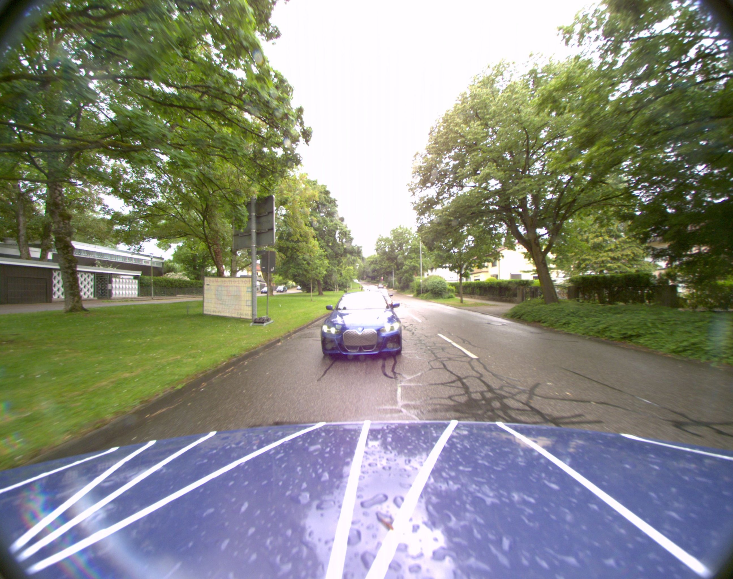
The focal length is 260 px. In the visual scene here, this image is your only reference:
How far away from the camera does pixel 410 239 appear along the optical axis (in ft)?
164

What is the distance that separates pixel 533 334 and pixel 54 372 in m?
12.1

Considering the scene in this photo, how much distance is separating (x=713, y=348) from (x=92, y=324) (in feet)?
58.1

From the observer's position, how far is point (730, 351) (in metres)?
5.05

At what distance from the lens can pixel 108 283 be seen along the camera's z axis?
31.1m

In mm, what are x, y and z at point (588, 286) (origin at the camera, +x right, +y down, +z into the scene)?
(11867, -308, 13883)

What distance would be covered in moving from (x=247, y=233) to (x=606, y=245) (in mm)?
22890

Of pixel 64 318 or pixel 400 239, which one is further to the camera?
pixel 400 239

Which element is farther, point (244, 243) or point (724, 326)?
point (244, 243)

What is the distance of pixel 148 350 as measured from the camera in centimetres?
635

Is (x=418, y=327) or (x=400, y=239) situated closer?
(x=418, y=327)

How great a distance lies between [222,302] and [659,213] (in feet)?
58.4

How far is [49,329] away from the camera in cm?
832

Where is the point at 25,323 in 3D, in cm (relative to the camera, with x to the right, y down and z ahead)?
(-1224, 110, 921)

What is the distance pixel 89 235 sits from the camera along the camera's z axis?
21290 millimetres

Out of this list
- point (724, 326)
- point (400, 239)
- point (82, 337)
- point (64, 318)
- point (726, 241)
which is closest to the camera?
point (724, 326)

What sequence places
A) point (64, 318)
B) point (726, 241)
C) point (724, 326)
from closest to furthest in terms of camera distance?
point (724, 326), point (726, 241), point (64, 318)

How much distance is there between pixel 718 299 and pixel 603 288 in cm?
360

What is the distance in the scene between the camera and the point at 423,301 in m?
27.0

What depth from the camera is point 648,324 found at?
686cm

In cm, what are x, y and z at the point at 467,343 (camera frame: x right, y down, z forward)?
(281, 145, 727)

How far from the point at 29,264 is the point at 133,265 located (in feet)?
57.6

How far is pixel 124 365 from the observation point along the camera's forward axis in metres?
5.18
